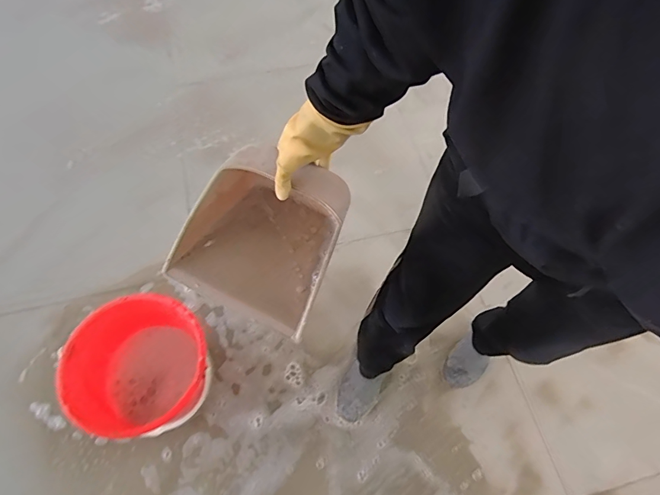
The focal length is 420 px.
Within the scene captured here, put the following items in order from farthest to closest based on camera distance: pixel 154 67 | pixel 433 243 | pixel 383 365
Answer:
pixel 154 67 > pixel 383 365 > pixel 433 243

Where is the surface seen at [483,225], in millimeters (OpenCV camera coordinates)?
(216, -31, 595)

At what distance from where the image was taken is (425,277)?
0.726 m

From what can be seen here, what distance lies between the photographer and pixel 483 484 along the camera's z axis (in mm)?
1058

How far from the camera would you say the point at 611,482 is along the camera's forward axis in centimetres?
108.2

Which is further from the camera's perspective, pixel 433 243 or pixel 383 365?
pixel 383 365

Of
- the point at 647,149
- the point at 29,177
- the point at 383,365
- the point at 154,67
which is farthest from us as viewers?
the point at 154,67

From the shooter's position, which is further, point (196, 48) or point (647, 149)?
point (196, 48)

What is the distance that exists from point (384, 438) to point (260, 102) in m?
1.293

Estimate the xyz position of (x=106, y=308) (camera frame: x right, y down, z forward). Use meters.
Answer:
(-0.508, 0.140, 0.963)

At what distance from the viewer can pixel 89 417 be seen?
0.879 metres

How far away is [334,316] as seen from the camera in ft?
4.089

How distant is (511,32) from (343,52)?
0.273 metres

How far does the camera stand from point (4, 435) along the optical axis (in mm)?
1126

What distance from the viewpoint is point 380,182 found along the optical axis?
1.557 meters

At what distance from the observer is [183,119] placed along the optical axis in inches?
62.67

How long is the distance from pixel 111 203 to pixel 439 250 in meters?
1.102

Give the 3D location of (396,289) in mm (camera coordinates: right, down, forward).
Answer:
(122, 77, 776)

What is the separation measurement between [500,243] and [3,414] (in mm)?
1326

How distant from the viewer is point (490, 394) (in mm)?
1159

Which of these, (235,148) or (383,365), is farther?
(235,148)

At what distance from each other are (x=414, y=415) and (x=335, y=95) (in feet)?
2.994

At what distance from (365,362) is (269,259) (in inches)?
17.86
